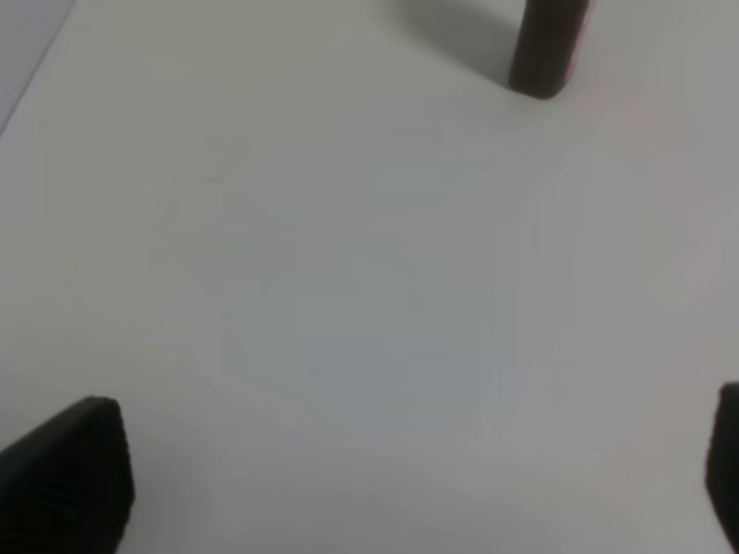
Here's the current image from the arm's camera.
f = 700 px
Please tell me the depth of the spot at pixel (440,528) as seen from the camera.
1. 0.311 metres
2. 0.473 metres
1
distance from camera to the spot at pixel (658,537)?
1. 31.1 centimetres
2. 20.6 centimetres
1
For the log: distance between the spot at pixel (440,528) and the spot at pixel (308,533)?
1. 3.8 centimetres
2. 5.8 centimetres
2
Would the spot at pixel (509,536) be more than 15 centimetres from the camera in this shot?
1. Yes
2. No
1
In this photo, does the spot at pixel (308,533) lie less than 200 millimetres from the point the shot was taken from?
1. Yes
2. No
2
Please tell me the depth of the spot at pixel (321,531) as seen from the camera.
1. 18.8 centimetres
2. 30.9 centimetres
2
